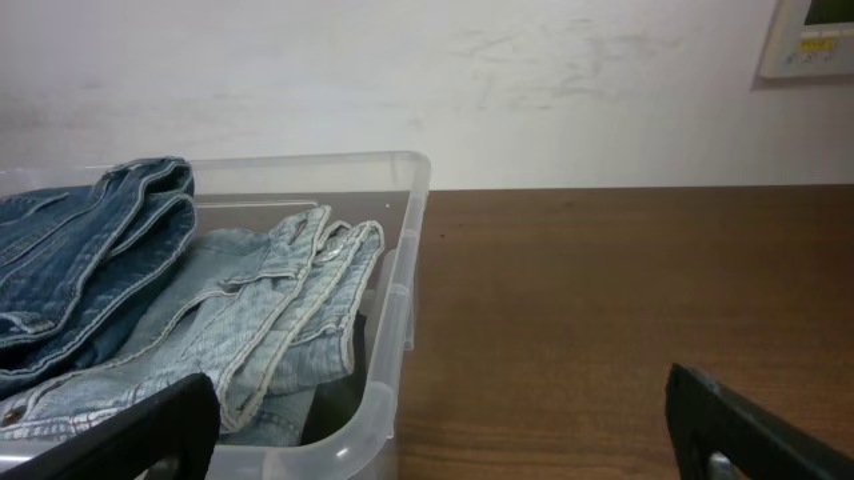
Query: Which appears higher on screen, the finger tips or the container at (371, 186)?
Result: the container at (371, 186)
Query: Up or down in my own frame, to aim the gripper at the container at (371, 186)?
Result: down
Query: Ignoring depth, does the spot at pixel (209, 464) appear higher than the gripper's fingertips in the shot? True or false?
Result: false
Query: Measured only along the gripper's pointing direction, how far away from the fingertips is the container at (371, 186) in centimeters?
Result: 28.1
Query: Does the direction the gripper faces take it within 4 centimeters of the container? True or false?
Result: false
